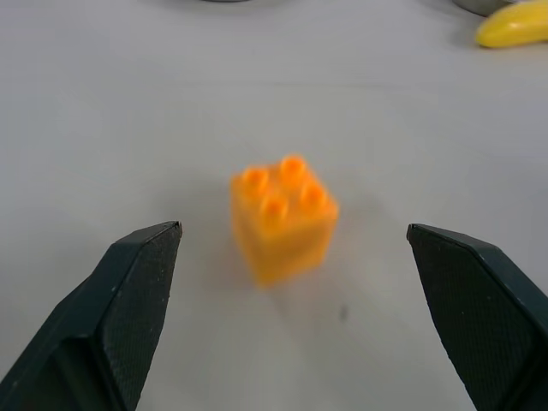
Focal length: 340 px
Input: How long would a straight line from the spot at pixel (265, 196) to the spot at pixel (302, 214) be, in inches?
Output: 0.6 inches
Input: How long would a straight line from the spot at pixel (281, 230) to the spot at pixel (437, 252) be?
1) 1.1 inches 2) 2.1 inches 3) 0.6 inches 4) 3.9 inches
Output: 2) 2.1 inches
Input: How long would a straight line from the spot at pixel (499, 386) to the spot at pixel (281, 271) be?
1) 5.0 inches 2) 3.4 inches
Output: 2) 3.4 inches
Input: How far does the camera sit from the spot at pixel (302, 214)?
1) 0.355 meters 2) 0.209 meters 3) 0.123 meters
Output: 3) 0.123 meters
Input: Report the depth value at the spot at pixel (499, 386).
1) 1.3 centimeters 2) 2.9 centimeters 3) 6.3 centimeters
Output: 3) 6.3 centimeters
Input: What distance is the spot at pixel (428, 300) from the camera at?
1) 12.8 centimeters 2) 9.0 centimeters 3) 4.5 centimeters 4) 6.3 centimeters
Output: 2) 9.0 centimeters
